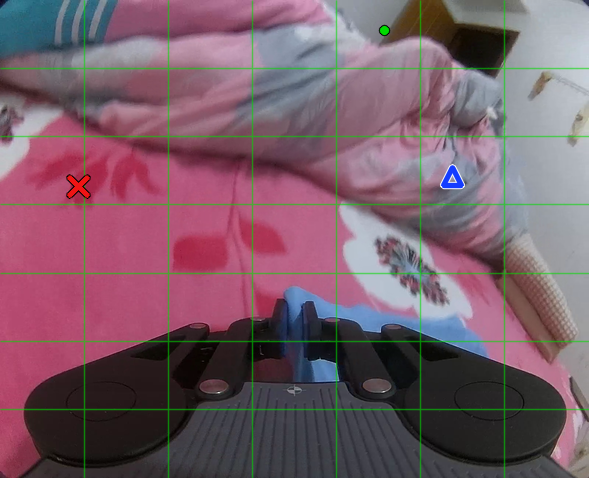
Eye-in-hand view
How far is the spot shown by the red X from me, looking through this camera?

17.7 cm

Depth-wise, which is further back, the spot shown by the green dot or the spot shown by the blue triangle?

The spot shown by the green dot

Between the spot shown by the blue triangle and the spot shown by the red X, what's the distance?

49.6 cm

